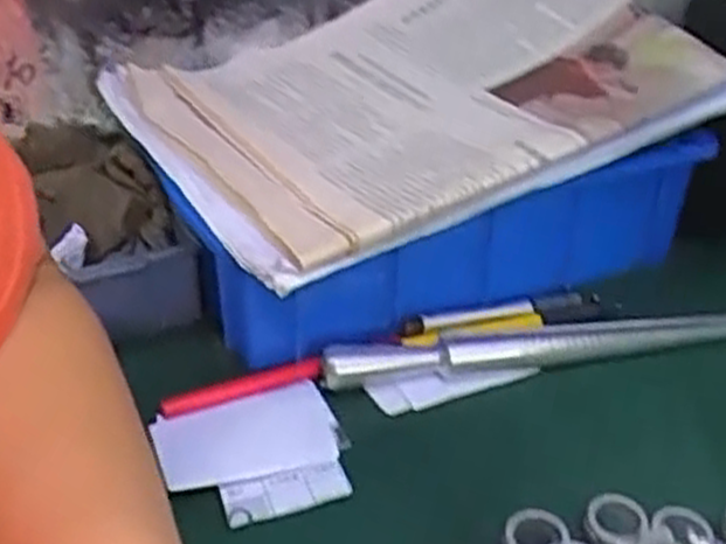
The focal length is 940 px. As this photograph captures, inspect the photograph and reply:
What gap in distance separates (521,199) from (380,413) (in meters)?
0.13

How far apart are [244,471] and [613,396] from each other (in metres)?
0.20

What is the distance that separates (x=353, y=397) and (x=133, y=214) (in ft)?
0.55

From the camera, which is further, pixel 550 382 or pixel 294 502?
pixel 550 382

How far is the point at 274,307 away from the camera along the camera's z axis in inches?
18.52

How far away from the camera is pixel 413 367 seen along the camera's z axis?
1.548 ft

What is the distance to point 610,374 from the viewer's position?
0.49 m

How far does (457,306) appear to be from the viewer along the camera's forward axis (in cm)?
51.2

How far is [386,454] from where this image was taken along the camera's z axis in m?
0.45

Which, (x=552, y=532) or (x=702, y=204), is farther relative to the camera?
(x=702, y=204)

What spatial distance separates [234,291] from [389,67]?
176mm

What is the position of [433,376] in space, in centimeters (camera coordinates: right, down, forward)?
(3.6, 5.3, 47.4)

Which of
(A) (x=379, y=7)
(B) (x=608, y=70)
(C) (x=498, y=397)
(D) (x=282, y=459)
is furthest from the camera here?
(A) (x=379, y=7)

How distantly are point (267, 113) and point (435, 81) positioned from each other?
0.10 m

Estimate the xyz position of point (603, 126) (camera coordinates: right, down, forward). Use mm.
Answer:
(123, -75, 473)

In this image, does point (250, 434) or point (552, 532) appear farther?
point (250, 434)

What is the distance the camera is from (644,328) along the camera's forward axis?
19.59 inches

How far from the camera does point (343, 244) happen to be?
408 millimetres

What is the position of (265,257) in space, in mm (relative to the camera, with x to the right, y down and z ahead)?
(-43, -6, 415)

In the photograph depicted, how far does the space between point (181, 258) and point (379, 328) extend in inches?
4.40

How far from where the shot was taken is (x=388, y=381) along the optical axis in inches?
18.49

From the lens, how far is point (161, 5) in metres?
2.41

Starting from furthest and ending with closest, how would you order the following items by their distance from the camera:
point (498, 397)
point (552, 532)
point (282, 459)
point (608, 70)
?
point (608, 70) → point (498, 397) → point (282, 459) → point (552, 532)
